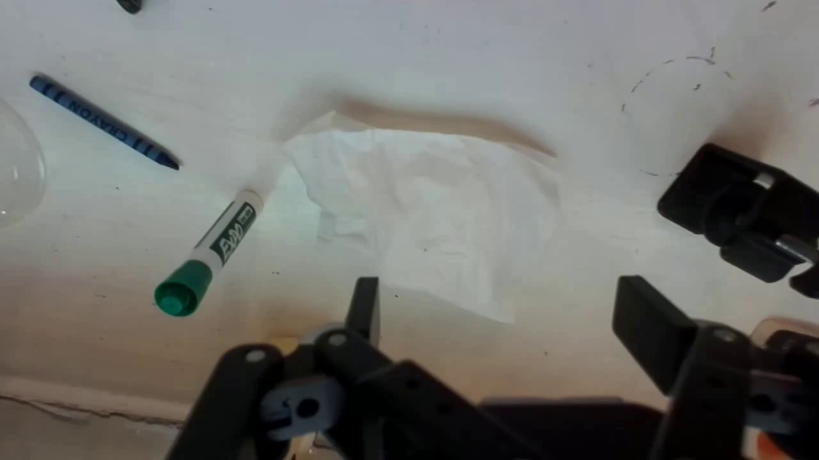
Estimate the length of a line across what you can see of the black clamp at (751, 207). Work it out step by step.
Actual size ≈ 6.1 cm
Opposite edges: (723, 258), (775, 167)
Size in the image = √((775 - 723)² + (258 - 167)²) = 105 px
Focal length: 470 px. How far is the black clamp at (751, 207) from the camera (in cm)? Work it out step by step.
Depth = focal length · actual size / size in the image = 470 · 6.1 / 105 = 27.3 cm
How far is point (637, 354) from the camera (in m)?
0.147
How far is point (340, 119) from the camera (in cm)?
29.4
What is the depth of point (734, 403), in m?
0.082
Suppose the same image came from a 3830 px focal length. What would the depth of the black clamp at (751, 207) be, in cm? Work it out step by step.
Depth = focal length · actual size / size in the image = 3830 · 6.1 / 105 = 222.5 cm
